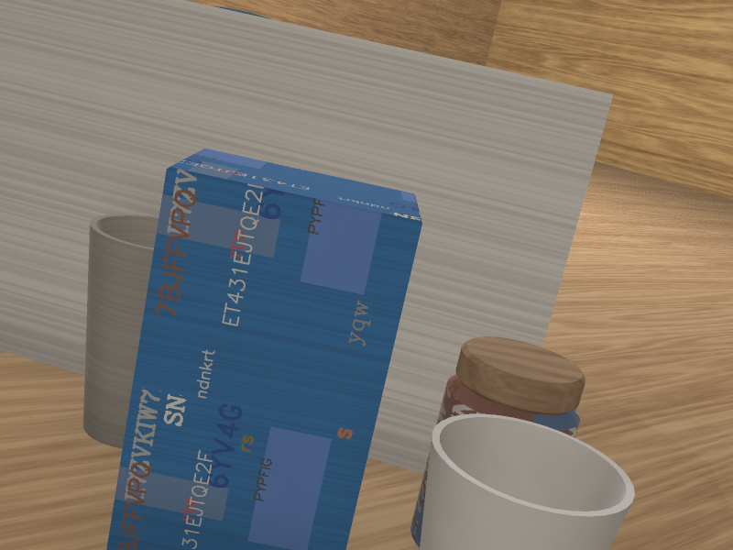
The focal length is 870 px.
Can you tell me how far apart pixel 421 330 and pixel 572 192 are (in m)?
0.11

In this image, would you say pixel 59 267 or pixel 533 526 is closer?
pixel 533 526

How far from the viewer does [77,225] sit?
491 millimetres

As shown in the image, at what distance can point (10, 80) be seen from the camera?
481 millimetres

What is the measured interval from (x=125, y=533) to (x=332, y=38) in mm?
255

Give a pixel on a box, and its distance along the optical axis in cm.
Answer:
(260, 357), 32.8 cm

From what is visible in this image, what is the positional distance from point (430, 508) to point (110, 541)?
132 mm

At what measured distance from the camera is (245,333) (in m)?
0.33

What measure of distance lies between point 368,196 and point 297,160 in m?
0.12

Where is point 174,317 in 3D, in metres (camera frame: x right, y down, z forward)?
(-0.072, 0.016, 0.325)

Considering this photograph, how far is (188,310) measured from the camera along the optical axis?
32.4 centimetres

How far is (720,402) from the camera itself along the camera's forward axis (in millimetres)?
721

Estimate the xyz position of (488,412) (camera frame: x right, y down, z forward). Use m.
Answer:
(0.052, 0.058, 0.366)

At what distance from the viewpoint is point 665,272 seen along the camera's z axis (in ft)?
4.17

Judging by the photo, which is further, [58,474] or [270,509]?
[58,474]

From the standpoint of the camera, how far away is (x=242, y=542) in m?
0.35

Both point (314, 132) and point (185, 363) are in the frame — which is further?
point (314, 132)

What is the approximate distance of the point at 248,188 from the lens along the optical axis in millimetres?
313
